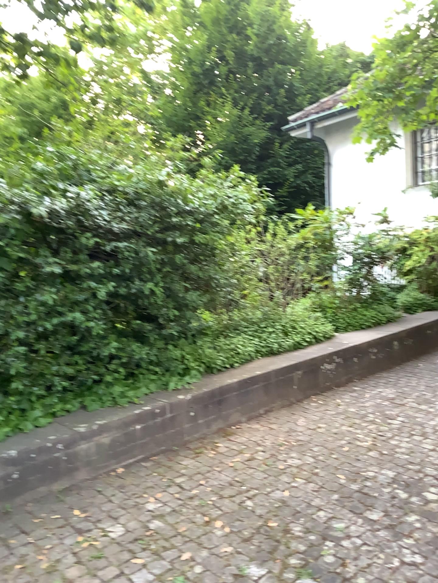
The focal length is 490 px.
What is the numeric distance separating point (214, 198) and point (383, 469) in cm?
234

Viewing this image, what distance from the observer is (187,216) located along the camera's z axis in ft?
12.7

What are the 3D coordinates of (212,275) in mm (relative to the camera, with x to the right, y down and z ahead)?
(-67, -123, 4188)

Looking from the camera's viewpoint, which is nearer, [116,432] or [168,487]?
[168,487]

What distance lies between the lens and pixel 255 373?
4.36m

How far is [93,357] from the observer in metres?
3.63

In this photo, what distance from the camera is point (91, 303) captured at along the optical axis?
3547 mm

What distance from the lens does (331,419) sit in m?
4.21

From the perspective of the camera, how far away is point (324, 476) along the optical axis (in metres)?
3.18

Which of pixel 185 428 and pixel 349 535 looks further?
pixel 185 428

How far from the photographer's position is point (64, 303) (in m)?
3.45

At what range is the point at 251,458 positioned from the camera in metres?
3.47

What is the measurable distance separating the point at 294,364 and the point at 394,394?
3.46 feet

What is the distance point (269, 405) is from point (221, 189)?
2013 mm

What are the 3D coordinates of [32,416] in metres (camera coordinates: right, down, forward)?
(-1.27, 0.86, 3.28)

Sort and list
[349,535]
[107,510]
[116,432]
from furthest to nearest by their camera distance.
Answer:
[116,432], [107,510], [349,535]

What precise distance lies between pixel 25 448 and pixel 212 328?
1939 mm

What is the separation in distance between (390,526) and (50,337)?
7.96 ft

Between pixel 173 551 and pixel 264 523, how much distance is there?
0.52m

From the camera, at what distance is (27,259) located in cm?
332

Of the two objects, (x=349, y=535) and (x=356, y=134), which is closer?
(x=349, y=535)

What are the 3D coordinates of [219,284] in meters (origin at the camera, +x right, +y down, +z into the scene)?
(-0.01, -0.05, 4.32)

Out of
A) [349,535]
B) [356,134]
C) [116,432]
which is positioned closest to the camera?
[349,535]
